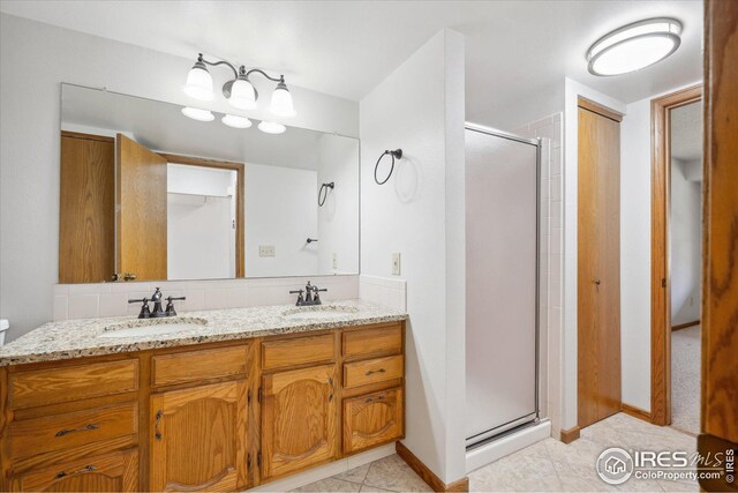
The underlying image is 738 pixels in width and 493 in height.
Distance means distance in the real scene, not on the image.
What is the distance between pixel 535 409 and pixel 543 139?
1.81 m

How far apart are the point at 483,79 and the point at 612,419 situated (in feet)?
8.47

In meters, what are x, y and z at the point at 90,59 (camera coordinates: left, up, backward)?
(1.45, 0.97, -1.65)

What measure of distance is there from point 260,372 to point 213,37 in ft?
5.66

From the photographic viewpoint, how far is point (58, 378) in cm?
117

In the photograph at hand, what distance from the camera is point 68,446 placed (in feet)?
3.86

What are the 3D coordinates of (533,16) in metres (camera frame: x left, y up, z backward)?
(-0.80, 1.11, -1.54)

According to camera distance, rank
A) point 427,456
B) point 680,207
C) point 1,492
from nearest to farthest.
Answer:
point 1,492
point 427,456
point 680,207

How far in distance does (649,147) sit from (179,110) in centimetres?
315

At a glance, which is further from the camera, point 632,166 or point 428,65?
point 632,166

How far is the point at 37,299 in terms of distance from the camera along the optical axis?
1540mm

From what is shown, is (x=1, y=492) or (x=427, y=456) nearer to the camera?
(x=1, y=492)

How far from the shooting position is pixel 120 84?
171cm

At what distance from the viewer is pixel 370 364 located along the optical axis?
1758 mm

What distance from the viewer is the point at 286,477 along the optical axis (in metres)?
1.59

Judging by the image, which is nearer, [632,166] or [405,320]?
[405,320]

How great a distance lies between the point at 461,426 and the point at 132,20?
260 cm

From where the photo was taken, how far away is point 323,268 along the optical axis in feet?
7.43

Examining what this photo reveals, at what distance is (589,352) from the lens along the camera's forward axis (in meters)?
2.19

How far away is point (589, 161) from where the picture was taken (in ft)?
7.25

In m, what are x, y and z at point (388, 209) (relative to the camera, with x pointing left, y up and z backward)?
(-0.12, 0.24, -2.03)

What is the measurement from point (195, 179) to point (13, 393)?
124 centimetres

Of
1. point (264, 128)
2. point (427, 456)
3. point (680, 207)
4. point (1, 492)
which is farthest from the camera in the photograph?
point (680, 207)
